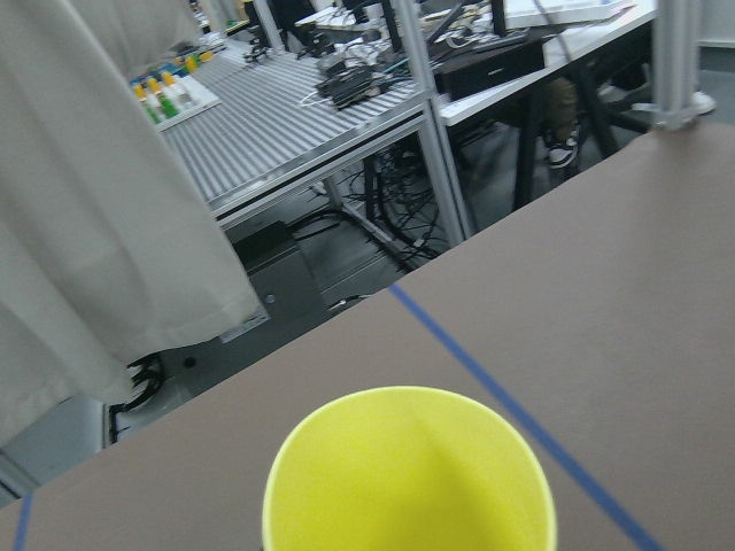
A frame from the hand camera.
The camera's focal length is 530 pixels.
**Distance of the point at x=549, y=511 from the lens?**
14.4 centimeters

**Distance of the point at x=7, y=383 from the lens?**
104.1 centimeters

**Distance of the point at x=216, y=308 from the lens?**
108.7 centimeters

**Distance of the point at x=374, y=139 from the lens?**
111.0 centimeters

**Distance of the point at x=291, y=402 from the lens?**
48.8 centimeters

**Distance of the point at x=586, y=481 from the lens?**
33.6 centimeters

